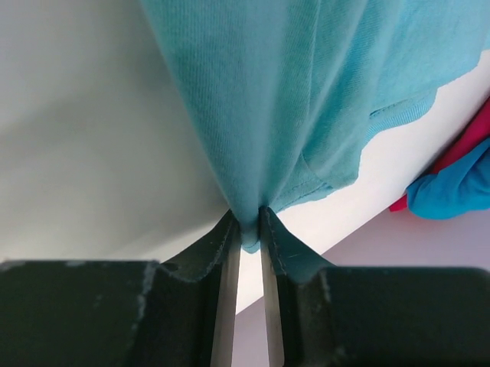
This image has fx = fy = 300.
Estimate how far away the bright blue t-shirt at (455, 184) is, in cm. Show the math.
Physical span ≈ 4.7 cm
Opposite edges: (446, 168), (471, 210)
Span in pixels = √((471 − 446)² + (210 − 168)²) = 49 px
Distance = focal length × physical span / span in pixels = 300 × 4.7 / 49 = 28.8 cm
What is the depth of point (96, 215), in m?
0.103
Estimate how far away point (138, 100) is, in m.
0.084
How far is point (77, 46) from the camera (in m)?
0.067
